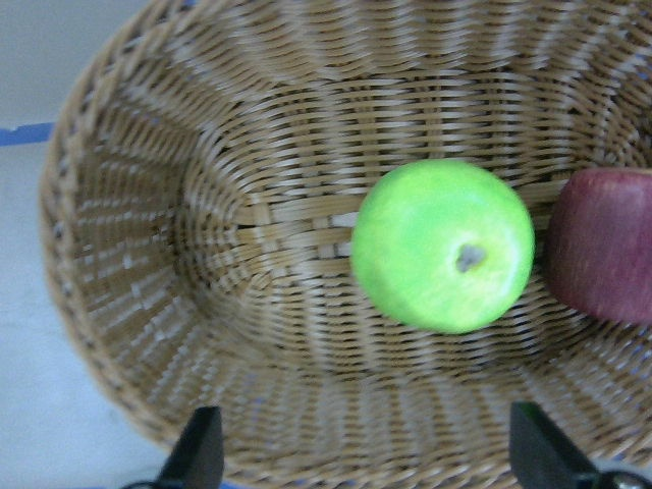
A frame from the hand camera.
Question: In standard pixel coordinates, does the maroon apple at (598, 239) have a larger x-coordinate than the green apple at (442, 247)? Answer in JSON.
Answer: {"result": "yes"}

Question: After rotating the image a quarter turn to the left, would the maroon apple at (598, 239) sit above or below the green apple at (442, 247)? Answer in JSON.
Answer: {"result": "above"}

